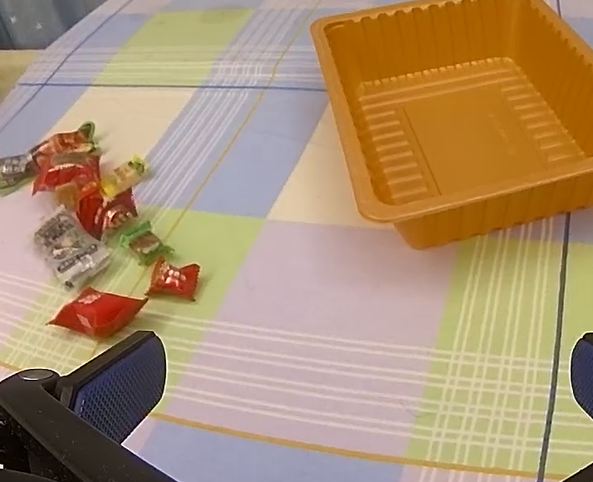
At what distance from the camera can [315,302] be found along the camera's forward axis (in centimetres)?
40.9

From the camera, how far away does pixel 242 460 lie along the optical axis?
0.337m

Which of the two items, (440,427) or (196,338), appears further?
(196,338)

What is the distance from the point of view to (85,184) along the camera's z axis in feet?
1.655

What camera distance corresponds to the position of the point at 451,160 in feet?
1.575

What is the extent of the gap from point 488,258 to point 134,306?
0.240 metres

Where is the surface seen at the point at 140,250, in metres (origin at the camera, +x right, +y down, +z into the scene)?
(-0.116, 0.008, 0.454)

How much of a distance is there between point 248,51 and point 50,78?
0.850ft

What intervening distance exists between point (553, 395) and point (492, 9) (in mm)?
377

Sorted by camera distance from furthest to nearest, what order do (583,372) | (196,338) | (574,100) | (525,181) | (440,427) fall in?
(574,100), (196,338), (525,181), (440,427), (583,372)

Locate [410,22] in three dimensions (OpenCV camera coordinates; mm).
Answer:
(103, -201, 544)

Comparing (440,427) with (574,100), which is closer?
(440,427)

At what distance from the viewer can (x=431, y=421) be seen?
13.09 inches

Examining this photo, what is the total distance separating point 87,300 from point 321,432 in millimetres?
181

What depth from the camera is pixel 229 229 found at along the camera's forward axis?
47.2 cm

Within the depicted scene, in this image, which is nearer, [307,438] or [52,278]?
[307,438]

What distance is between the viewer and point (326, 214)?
1.524 feet

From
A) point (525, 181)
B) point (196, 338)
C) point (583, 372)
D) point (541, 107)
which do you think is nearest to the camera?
point (583, 372)

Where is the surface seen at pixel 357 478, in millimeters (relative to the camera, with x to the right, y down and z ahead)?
(30, 128, 318)

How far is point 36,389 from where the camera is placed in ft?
0.285

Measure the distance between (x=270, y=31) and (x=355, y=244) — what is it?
35.8cm

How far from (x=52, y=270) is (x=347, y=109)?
0.865ft

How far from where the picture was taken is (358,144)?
41.4 cm
